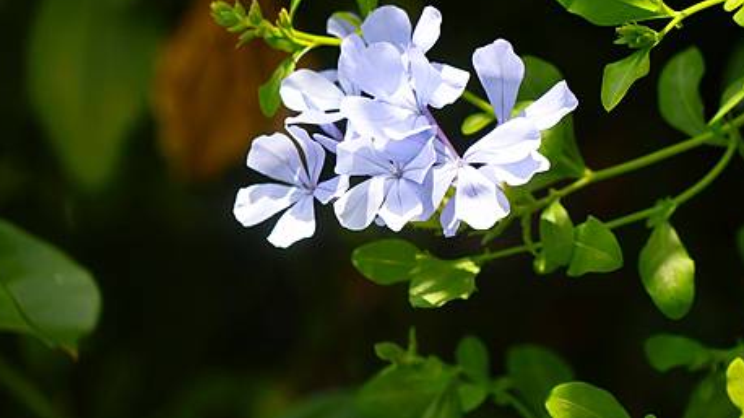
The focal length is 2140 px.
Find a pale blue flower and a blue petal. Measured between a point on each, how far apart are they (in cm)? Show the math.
Pale blue flower: at (286, 186), depth ≈ 45.4 cm
Blue petal: at (499, 75), depth ≈ 44.2 cm
Offset across the image ≈ 5.1 cm
Depth offset = 45.4 − 44.2 = 1.2 cm
Distance = √(offset across the image² + depth offset²) = √(5.1² + 1.2²) = 5.2 cm
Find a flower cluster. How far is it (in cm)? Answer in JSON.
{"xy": [397, 134], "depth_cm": 42.7}
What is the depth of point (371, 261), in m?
0.47
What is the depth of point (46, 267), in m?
0.57
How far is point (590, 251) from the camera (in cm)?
45.1
